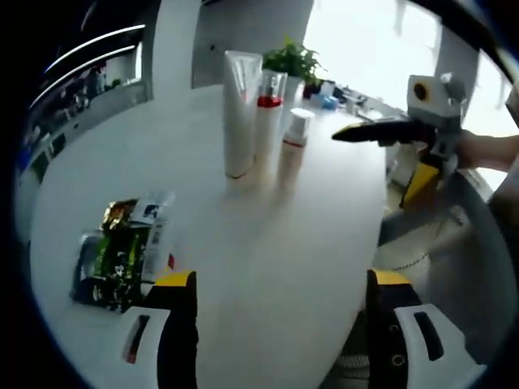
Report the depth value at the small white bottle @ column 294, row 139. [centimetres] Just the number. 20.4
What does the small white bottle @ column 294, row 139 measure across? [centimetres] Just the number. 2.9
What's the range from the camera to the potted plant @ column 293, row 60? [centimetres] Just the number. 70.5
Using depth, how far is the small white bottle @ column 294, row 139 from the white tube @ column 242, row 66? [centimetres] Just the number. 10.9
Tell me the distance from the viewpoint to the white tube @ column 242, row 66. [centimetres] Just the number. 12.9
